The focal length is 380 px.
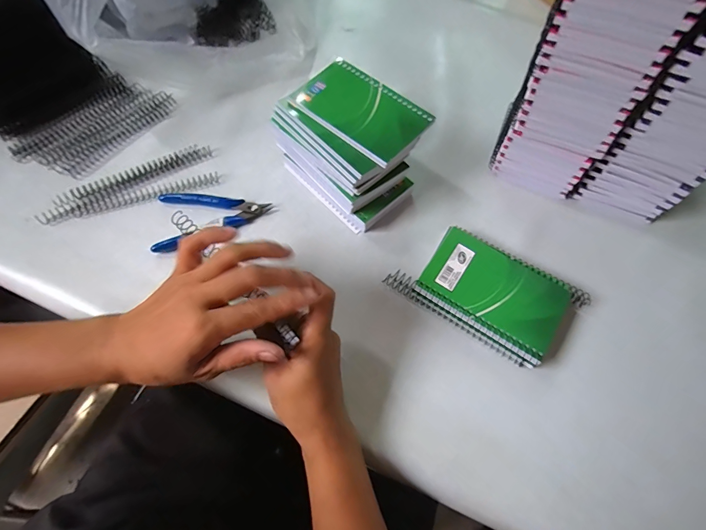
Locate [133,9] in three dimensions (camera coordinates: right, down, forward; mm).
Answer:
(-280, -327, 480)

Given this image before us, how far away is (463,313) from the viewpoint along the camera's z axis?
35.0 cm

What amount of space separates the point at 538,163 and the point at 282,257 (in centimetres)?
30.9

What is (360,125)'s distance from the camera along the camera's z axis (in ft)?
1.205

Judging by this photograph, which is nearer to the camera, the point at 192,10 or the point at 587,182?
the point at 587,182

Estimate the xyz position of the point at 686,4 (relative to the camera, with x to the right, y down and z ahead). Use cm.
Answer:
(23.2, -18.1, 26.1)

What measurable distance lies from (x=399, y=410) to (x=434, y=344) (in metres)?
0.067

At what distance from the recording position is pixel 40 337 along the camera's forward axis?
0.254m

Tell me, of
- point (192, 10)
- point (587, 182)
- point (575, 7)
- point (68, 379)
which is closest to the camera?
point (68, 379)

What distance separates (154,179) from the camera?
42.9 cm

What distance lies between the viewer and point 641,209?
0.415 meters

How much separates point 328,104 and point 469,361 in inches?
11.15

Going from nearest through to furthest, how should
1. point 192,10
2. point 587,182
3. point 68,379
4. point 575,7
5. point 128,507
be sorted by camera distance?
point 68,379, point 575,7, point 128,507, point 587,182, point 192,10

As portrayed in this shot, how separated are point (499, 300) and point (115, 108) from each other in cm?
50.7

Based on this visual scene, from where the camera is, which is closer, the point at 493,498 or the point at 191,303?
the point at 191,303

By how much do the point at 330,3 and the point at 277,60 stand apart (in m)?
0.161

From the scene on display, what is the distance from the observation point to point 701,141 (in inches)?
13.21

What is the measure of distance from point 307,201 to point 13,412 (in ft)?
1.468

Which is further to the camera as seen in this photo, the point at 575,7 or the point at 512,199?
the point at 512,199

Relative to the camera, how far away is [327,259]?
1.288ft

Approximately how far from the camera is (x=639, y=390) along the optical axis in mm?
351

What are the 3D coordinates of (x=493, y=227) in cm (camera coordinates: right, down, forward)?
(15.7, -4.1, 41.8)

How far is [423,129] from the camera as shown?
37.1 centimetres
